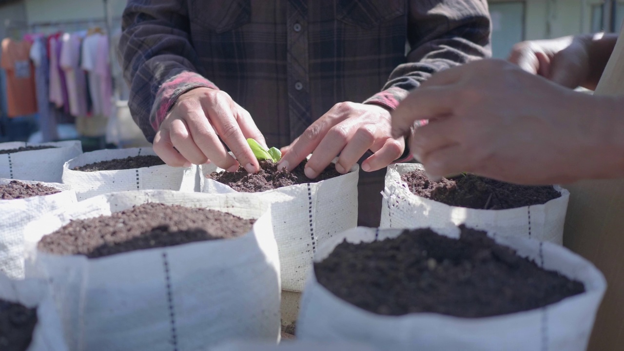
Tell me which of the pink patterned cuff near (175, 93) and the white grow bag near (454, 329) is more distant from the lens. the pink patterned cuff
